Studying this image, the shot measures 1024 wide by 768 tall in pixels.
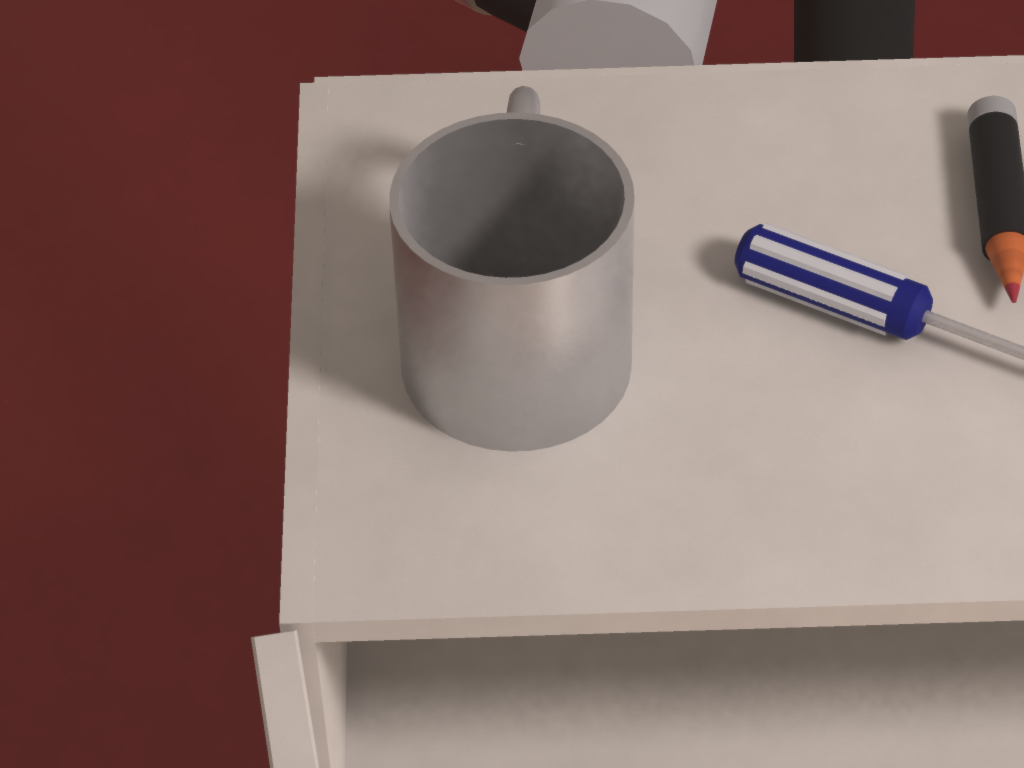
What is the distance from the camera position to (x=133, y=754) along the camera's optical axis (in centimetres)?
254.9

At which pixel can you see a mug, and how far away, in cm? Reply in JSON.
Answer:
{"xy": [515, 330], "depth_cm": 85.4}

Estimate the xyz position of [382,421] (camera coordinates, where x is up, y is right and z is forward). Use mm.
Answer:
(-12, -42, 906)

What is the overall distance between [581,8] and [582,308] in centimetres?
40.7

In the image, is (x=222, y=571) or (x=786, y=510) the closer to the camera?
(x=786, y=510)

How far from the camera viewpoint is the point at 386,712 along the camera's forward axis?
1000mm

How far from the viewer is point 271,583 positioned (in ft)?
8.78

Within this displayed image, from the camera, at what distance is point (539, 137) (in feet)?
2.93

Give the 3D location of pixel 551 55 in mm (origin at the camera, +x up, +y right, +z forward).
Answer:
(147, 18, 1262)

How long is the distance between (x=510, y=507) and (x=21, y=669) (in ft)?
5.92

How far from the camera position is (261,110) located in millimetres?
3114

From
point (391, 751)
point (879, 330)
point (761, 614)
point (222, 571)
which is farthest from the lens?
point (222, 571)

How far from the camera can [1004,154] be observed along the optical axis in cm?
95.8

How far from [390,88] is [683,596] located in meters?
0.25

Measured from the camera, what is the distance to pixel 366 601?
2.815ft

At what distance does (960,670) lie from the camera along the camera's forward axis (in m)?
1.01

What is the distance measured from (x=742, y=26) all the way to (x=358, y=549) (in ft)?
7.82

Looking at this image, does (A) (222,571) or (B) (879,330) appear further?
(A) (222,571)
